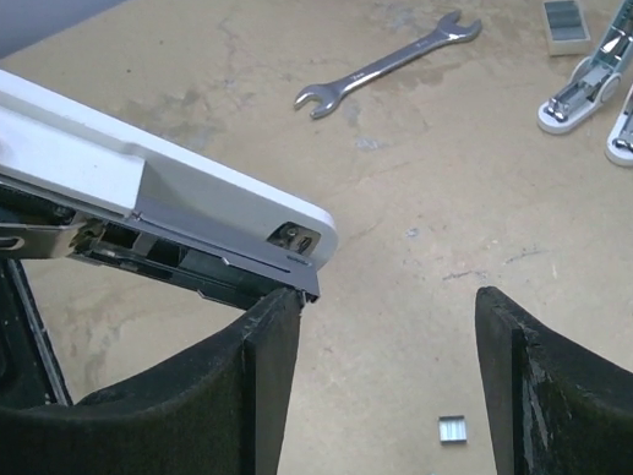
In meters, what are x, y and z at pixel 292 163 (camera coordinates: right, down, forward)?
(-0.016, -0.054, 0.399)

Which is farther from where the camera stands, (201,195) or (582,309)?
(582,309)

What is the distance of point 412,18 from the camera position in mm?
463

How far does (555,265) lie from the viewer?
308 mm

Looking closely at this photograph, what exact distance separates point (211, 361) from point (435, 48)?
40.3 cm

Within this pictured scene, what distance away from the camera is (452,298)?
0.313 meters

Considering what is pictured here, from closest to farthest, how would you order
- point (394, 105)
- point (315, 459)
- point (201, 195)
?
1. point (201, 195)
2. point (315, 459)
3. point (394, 105)

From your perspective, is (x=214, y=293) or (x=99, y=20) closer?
(x=214, y=293)

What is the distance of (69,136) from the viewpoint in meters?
0.128

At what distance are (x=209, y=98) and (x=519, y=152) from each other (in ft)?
0.837

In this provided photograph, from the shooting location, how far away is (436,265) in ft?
1.073

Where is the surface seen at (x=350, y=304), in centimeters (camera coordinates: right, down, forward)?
(2.2, 4.1, 32.6)

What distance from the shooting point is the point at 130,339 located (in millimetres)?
347

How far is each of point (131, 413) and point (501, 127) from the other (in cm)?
36.3

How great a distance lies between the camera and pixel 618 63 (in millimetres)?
349

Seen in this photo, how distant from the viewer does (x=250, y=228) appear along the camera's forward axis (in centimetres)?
15.0

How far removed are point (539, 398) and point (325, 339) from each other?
0.787ft

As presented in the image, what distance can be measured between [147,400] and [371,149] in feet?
1.093

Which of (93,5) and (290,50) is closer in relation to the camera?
(290,50)

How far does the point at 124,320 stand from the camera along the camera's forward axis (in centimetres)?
35.7

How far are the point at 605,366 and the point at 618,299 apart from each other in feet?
0.790

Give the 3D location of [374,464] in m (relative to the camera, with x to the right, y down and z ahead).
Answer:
(0.030, 0.118, 0.273)

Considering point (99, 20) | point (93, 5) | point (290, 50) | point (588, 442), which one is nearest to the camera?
point (588, 442)
